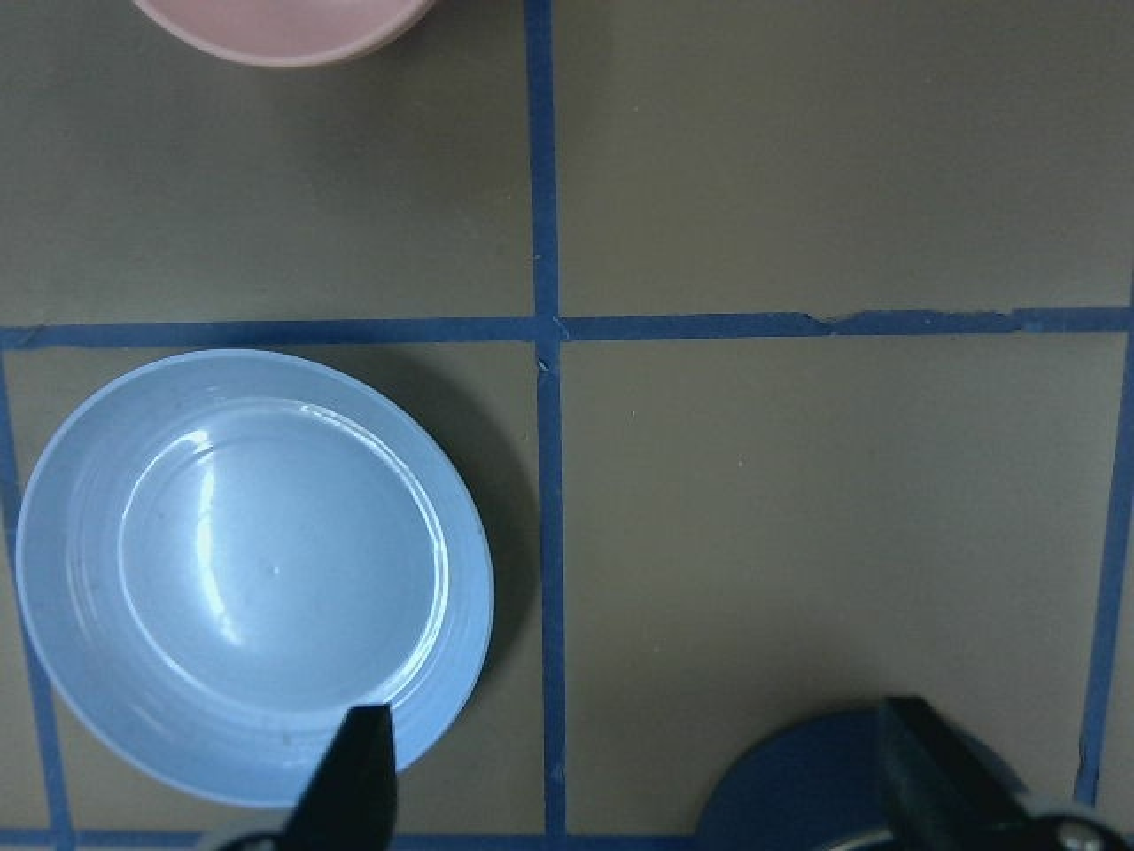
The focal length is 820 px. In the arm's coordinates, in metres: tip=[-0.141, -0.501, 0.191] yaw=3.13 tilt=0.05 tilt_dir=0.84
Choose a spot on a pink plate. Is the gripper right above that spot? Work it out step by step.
Pink plate: pixel (273, 34)
Spot straight below the gripper: (616, 500)
Offset right in the image ≈ -0.119 m
Offset up in the image ≈ 0.180 m
Image right, in the arm's axes = (cos(yaw), sin(yaw)) = (cos(3.13), sin(3.13)) = (-1.000, 0.012)
Image up, in the arm's axes = (-sin(yaw), cos(yaw)) = (-0.012, -1.000)
Move = offset right × image right + offset up × image up = -0.119 × (-1.000, 0.012) + 0.180 × (-0.012, -1.000) = (0.117, -0.181) m
Goal = tip + move = (-0.141, -0.501) + (0.117, -0.181) = (-0.024, -0.682) m
Length of the move = √(0.117² + (-0.181)²) = 0.216 m
Lined up (within 0.02 m)? 0.216 ≥ 0.02, so no
